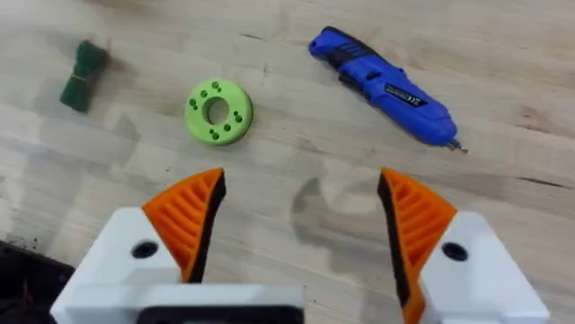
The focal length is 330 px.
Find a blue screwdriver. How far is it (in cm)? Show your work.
Pixel: (370, 76)
Edge pixels: (318, 35), (455, 137)
Size in pixels = √((455 - 318)² + (137 - 35)²) = 171 px
Physical size ≈ 19.7 cm
Distance from the camera = focal length · physical size / size in pixels = 330 · 19.7 / 171 = 38.0 cm
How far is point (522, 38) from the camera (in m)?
0.39
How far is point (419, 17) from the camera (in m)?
0.41
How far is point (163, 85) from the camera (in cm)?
46.1
